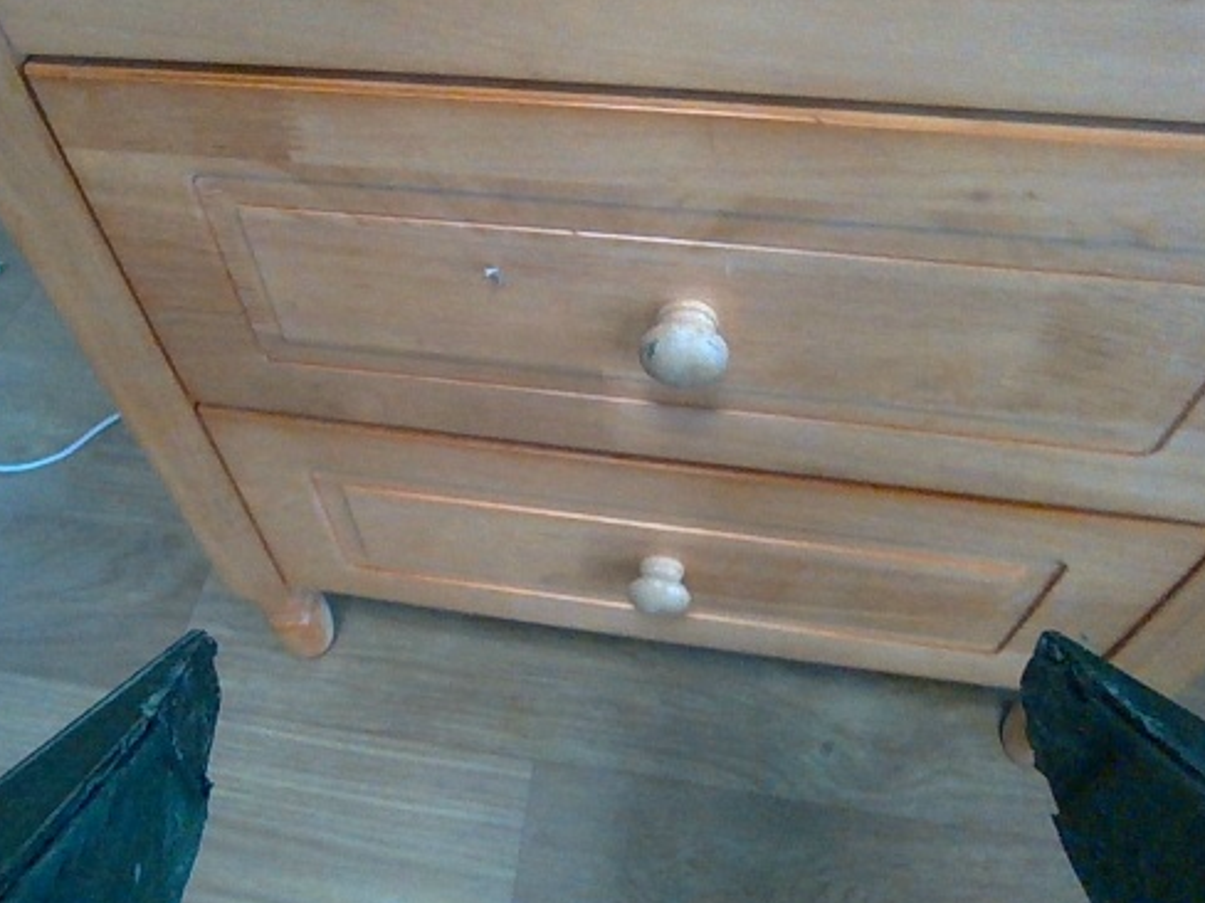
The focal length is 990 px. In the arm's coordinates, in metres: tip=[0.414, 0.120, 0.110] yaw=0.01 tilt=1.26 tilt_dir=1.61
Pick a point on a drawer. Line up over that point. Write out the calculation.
Drawer: pixel (801, 571)
Where the gripper would land: below the picture
Error right in the picture: about 0.081 m
Error up in the picture: about 0.173 m
Picture right, in the arm's axes = (cos(yaw), sin(yaw)) = (cos(0.01), sin(0.01)) = (1.000, 0.010)
Picture up, in the arm's axes = (-sin(yaw), cos(yaw)) = (-0.010, 1.000)
Move = error right * picture right + error up * picture up = 0.081 * (1.000, 0.010) + 0.173 * (-0.010, 1.000) = (0.079, 0.174) m
New position = tip + move = (0.414, 0.120) + (0.079, 0.174) = (0.493, 0.294) m
Distance to move = sqrt(0.079^2 + 0.174^2) = 0.191 m
Lined up before the move (within 0.02 m)? 0.191 >= 0.02, so no
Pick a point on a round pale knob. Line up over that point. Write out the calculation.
Round pale knob: pixel (680, 349)
Where the gripper would land: below the picture
Error right in the picture: about 0.027 m
Error up in the picture: about 0.152 m
Picture right, in the arm's axes = (cos(yaw), sin(yaw)) = (cos(0.01), sin(0.01)) = (1.000, 0.010)
Picture up, in the arm's axes = (-sin(yaw), cos(yaw)) = (-0.010, 1.000)
Move = error right * picture right + error up * picture up = 0.027 * (1.000, 0.010) + 0.152 * (-0.010, 1.000) = (0.025, 0.152) m
New position = tip + move = (0.414, 0.120) + (0.025, 0.152) = (0.439, 0.272) m
Distance to move = sqrt(0.025^2 + 0.152^2) = 0.154 m
Lined up before the move (within 0.02 m)? 0.154 >= 0.02, so no
